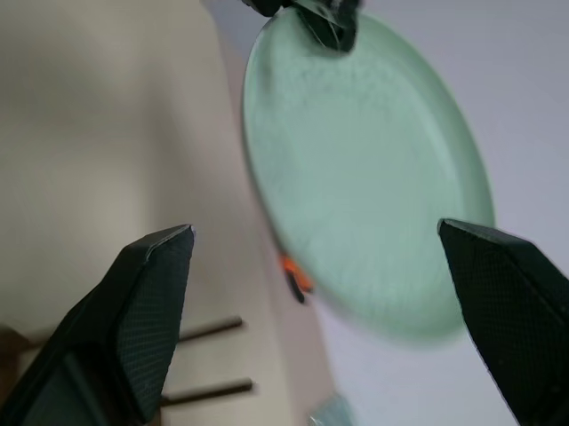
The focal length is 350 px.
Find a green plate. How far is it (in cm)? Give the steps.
Pixel: (364, 155)
Opposite edges: (321, 48), (430, 337)
Size in pixels = √((430 − 321)² + (337 − 48)²) = 309 px
Real size ≈ 17.5 cm
Distance from the camera = focal length × real size / size in pixels = 350 × 17.5 / 309 = 19.8 cm
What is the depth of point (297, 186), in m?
0.177
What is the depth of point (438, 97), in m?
0.257
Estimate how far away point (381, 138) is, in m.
0.228
